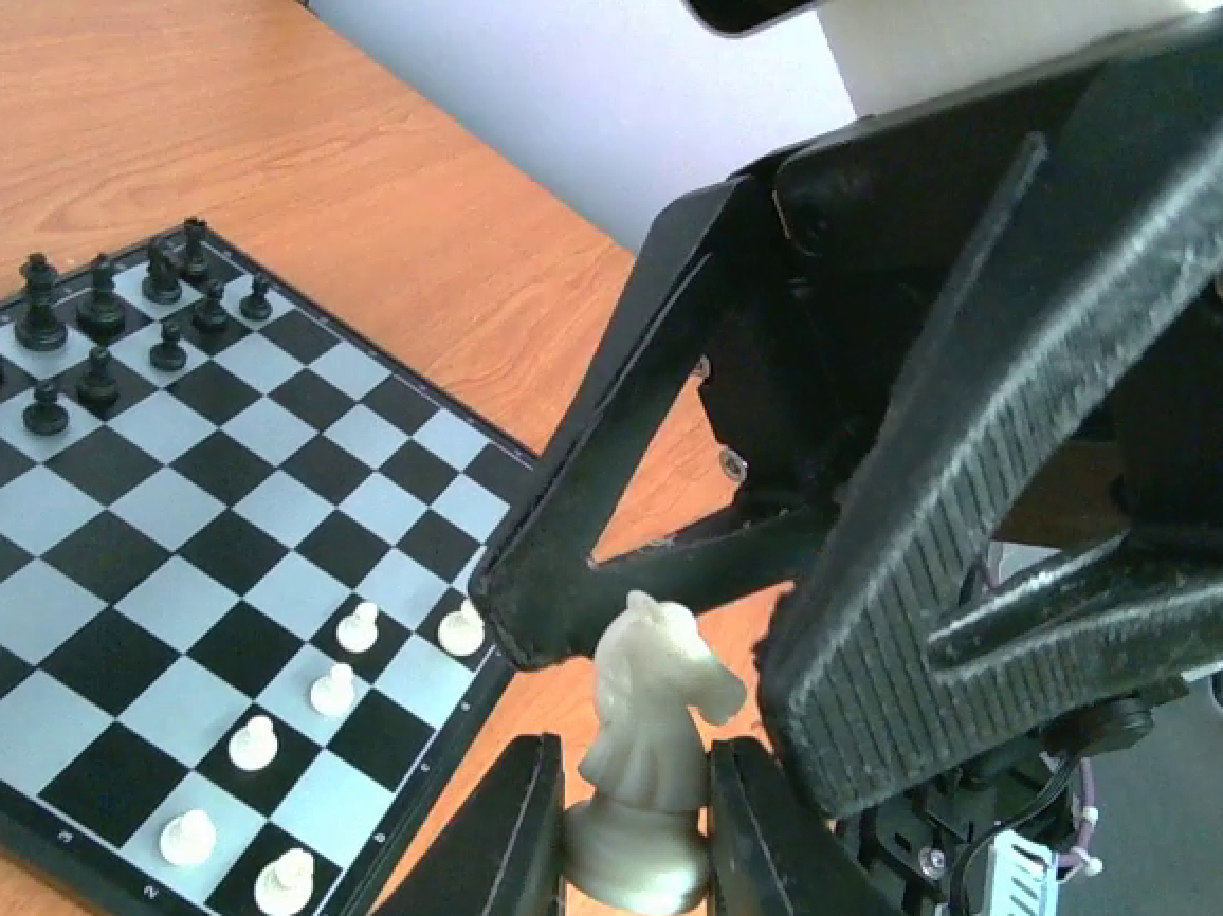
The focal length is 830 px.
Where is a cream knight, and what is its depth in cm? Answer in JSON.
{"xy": [650, 741], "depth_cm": 8.8}
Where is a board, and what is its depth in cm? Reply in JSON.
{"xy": [147, 572], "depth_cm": 32.0}
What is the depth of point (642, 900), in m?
0.08
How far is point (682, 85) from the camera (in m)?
0.67
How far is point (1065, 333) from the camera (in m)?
0.07
